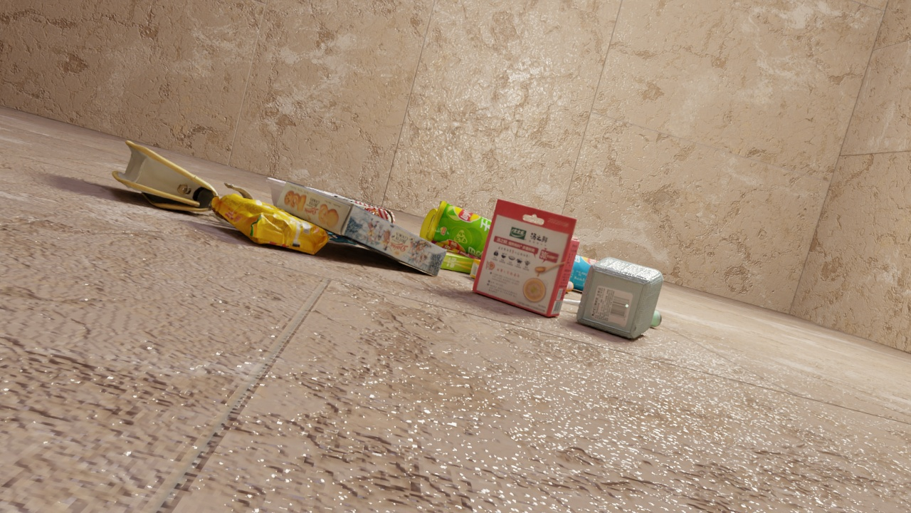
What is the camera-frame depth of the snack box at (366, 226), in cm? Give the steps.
Edge pixels: (268, 184), (442, 261)
Actual span across the line of sight ≈ 26.8 cm
Apparent span = sqrt((442 - 268)^2 + (261 - 184)^2) = 190 px
Focal length ≈ 650 px
Depth = focal length * actual span / apparent span = 650 * 26.8 / 190 = 91.7 cm
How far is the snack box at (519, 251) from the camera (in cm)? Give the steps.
Edge pixels: (541, 209), (514, 305)
Actual span across the line of sight ≈ 12.8 cm
Apparent span = sqrt((541 - 514)^2 + (305 - 209)^2) = 100 px
Depth = focal length * actual span / apparent span = 650 * 12.8 / 100 = 83.2 cm
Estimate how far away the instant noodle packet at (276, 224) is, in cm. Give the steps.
Edge pixels: (212, 200), (321, 248)
Actual span across the line of sight ≈ 14.8 cm
Apparent span = sqrt((321 - 212)^2 + (248 - 200)^2) = 119 px
Depth = focal length * actual span / apparent span = 650 * 14.8 / 119 = 80.8 cm
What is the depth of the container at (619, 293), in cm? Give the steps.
Edge pixels: (579, 302), (657, 323)
Actual span across the line of sight ≈ 10.6 cm
Apparent span = sqrt((657 - 579)^2 + (323 - 302)^2) = 81 px
Depth = focal length * actual span / apparent span = 650 * 10.6 / 81 = 85.1 cm
